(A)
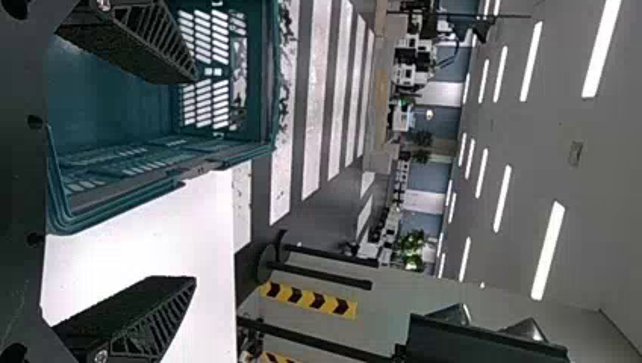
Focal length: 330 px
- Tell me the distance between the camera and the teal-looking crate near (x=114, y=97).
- 0.38 m.
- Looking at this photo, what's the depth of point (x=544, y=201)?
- I'd estimate 4.11 m.
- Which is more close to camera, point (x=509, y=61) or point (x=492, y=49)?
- That's point (x=509, y=61).
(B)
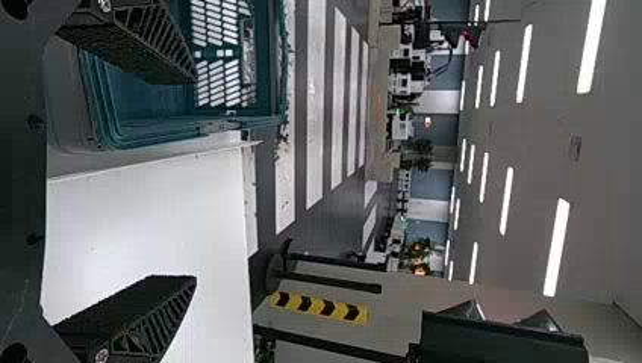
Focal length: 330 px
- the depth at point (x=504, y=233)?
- About 5.94 m.
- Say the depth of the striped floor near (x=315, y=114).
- Around 3.48 m.
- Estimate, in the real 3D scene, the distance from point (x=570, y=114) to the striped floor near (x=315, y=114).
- That's roughly 2.90 m.
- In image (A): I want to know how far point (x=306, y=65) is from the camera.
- The camera is 3.01 m from point (x=306, y=65).
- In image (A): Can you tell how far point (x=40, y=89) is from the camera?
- The camera is 0.12 m from point (x=40, y=89).
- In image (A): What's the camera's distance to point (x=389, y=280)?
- 2.98 m from the camera.
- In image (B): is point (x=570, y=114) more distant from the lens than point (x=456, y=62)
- No.
